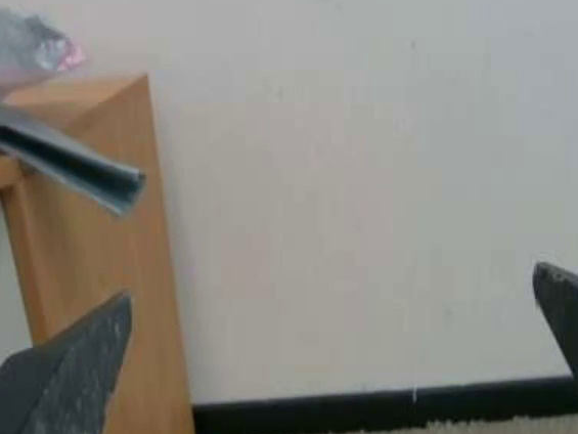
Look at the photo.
Give the depth of the spot at pixel (245,120) relative to the camera. Answer: Around 68.9 cm.
whether the spot at pixel (283,397) is farther from the viewer than the spot at pixel (462,110)
True or false? Answer: True.
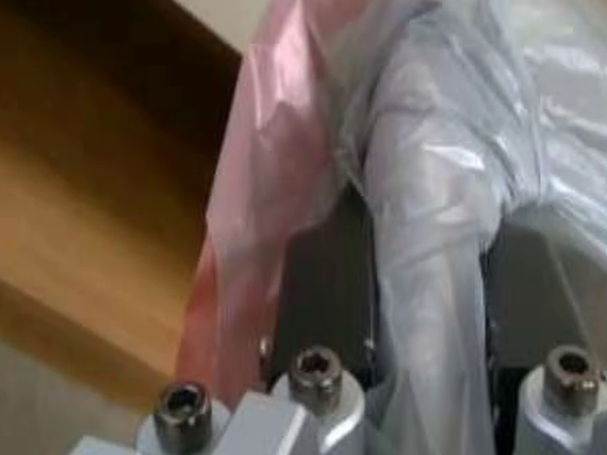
Give the depth of the garbage bag @ (577,124) relative to the camera. Answer: Around 14.6 cm.
whether the spot at pixel (471,33) is farther from the viewer than the spot at pixel (181,66)
True or false? Answer: False.
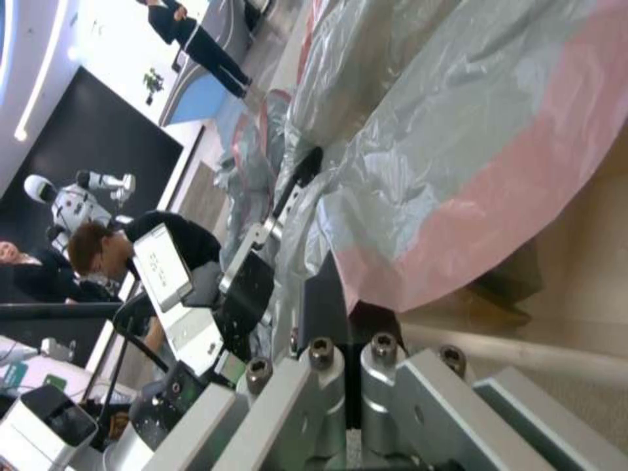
Give the depth of the spot at pixel (209,53) relative to the camera. Answer: Around 374.3 cm.
whether the spot at pixel (173,57) is farther from the viewer than the spot at pixel (182,31)
True or false? Answer: True.
